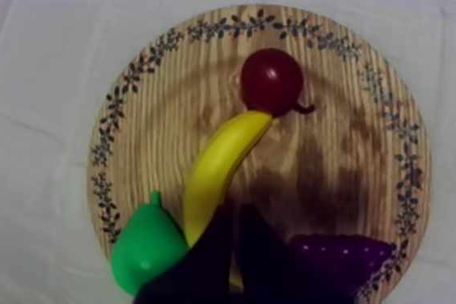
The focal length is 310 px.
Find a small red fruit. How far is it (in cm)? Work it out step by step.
Location: (270, 80)
Edge pixels: (270, 48), (279, 116)
Size in pixels = sqrt((279 - 270)^2 + (116 - 48)^2) = 69 px
Actual size ≈ 5.6 cm
Depth = focal length * actual size / size in pixels = 310 * 5.6 / 69 = 25.2 cm
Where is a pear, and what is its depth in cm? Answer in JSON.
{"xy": [145, 254], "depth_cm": 24.1}
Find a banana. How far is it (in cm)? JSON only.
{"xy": [216, 166], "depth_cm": 25.1}
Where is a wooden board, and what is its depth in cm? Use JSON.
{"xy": [339, 154], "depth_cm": 26.1}
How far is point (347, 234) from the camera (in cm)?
25.7
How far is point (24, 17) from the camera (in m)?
0.368
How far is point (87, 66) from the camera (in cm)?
33.1
